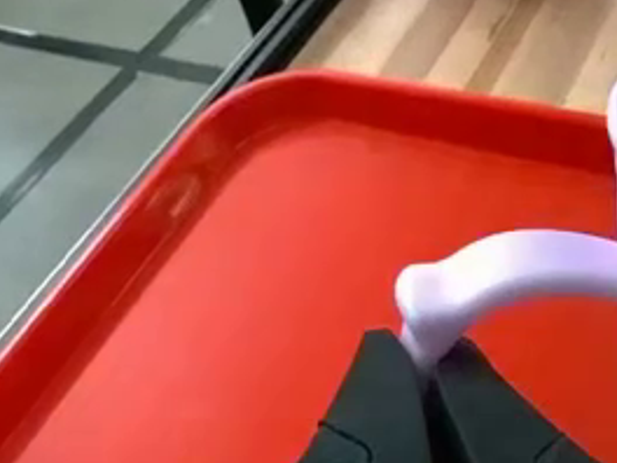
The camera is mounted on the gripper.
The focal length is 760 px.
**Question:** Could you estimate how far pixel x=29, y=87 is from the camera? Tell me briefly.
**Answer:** Pixel x=29, y=87 lies at roughly 2.214 m from the camera.

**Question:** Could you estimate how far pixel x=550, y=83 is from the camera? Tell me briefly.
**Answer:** Pixel x=550, y=83 lies at roughly 0.432 m from the camera.

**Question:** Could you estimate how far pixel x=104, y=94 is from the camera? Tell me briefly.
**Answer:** Pixel x=104, y=94 lies at roughly 2.081 m from the camera.

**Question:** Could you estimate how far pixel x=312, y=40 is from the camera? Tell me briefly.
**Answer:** Pixel x=312, y=40 lies at roughly 0.522 m from the camera.

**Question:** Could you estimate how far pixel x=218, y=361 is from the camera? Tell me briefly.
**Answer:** Pixel x=218, y=361 lies at roughly 0.365 m from the camera.

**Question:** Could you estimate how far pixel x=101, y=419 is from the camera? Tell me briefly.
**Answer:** Pixel x=101, y=419 lies at roughly 0.364 m from the camera.

